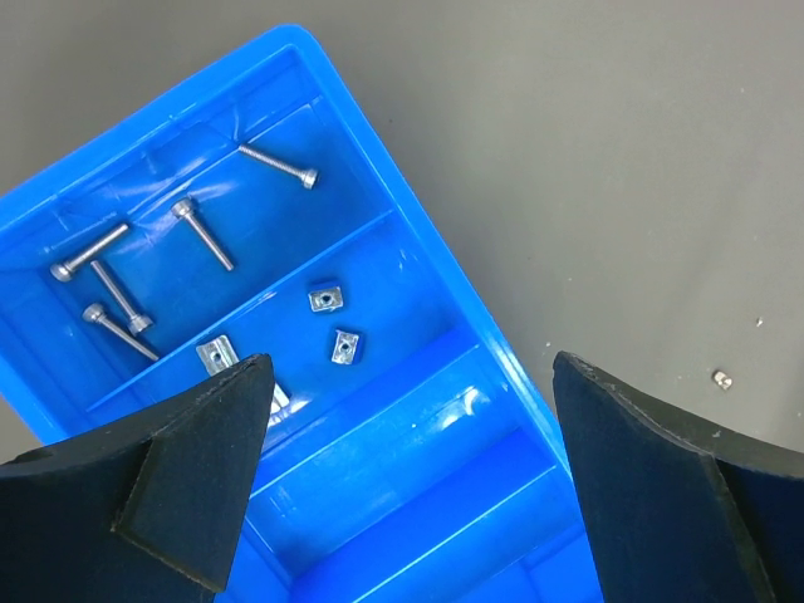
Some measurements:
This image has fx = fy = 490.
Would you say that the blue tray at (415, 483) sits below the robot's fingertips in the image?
Yes.

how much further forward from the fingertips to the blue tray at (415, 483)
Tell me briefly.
Looks like 34 mm.

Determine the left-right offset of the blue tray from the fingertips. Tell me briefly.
3 mm right, roughly.

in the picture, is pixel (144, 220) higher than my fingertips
Yes.

